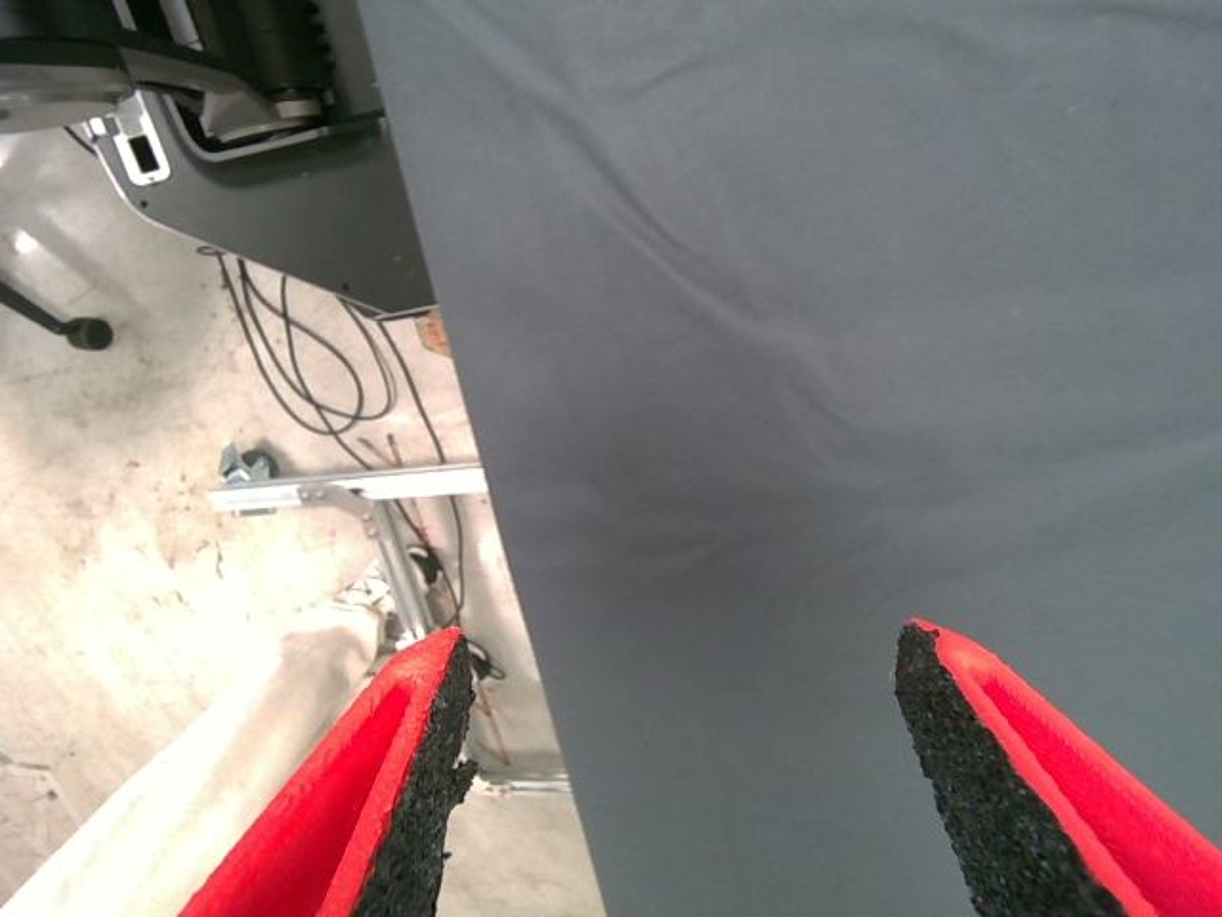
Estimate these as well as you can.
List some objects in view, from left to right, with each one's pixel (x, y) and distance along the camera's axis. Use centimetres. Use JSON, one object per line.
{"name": "black caster wheel", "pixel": [84, 333], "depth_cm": 141.2}
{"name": "black cable", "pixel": [251, 293], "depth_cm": 132.3}
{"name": "black caster wheel", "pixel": [262, 465], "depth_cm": 142.1}
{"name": "metal frame stand", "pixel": [367, 497], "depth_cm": 129.7}

